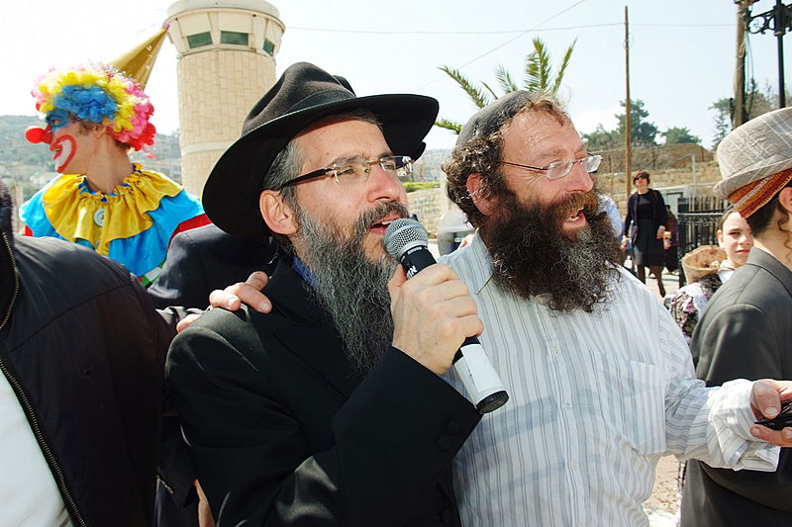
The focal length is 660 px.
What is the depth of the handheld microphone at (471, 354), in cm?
72.1
